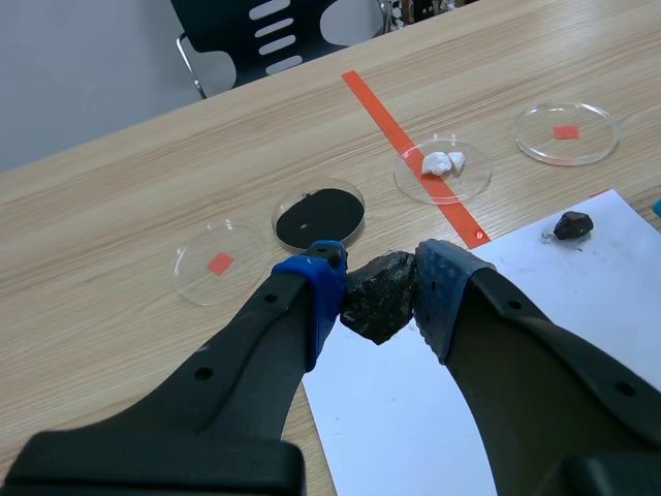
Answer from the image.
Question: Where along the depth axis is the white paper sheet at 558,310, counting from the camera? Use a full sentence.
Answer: In this image, the depth of the white paper sheet at 558,310 is roughly 29.3 cm.

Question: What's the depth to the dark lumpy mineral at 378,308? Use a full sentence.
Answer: The dark lumpy mineral at 378,308 lies at roughly 14.1 cm from the camera.

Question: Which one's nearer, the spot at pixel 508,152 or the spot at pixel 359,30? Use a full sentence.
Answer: Measured from the camera, the closer of the spot at pixel 508,152 and the spot at pixel 359,30 is the spot at pixel 508,152.

